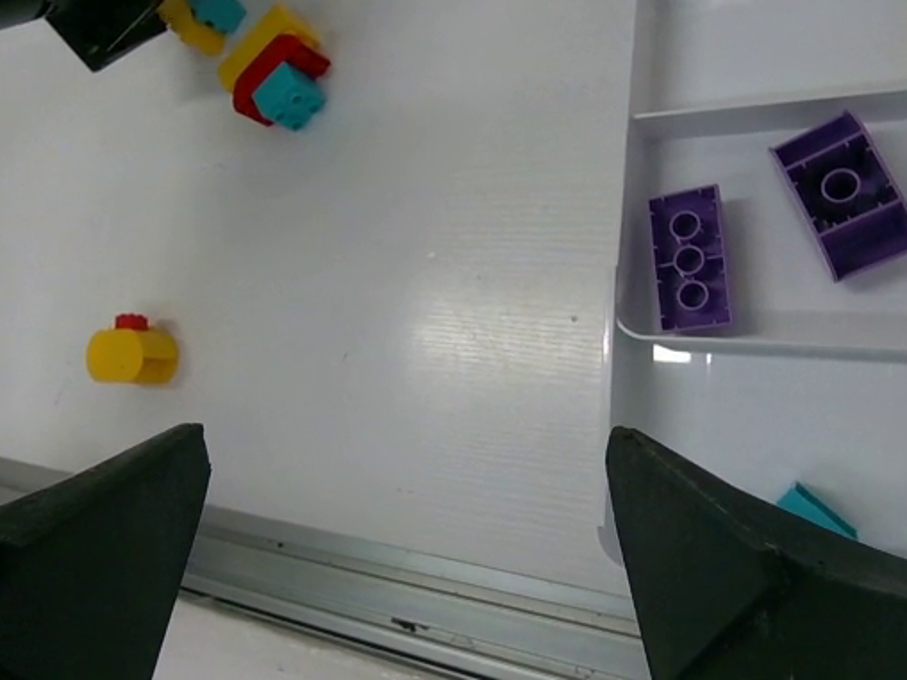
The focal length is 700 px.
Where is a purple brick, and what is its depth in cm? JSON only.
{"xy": [857, 215], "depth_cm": 26.9}
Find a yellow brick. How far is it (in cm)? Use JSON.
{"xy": [279, 22], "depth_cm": 43.7}
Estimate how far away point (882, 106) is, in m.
0.284
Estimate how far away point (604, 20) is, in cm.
36.4
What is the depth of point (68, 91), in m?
0.595
